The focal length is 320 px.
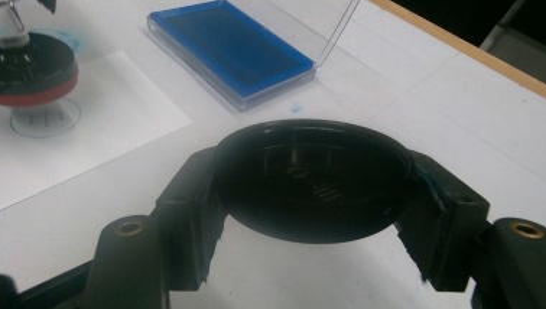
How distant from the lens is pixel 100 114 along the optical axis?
0.715 ft

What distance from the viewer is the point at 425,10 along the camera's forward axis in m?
1.587

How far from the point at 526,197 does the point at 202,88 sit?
0.882 feet

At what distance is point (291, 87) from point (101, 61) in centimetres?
15.4

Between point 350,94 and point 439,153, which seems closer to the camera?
point 439,153

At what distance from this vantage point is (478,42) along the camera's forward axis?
1449 mm

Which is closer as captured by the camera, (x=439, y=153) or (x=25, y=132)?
(x=25, y=132)

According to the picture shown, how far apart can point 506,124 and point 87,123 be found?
1.187ft

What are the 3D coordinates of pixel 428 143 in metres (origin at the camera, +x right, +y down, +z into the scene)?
(0.131, -0.009, 0.260)

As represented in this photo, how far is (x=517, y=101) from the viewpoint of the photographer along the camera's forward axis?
0.332 meters

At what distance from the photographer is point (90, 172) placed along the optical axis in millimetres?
187

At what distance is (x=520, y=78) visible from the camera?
1.360 ft

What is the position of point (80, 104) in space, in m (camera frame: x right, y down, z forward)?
(-0.134, -0.035, 0.221)

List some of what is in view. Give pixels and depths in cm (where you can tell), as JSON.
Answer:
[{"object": "printed circle", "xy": [45, 120], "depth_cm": 20.7}, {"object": "round black cap", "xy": [312, 178]}]

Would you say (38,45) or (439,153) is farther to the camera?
(439,153)

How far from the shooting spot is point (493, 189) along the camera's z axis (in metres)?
0.236

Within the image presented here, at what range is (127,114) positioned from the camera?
223 mm

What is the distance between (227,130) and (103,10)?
19.2 cm
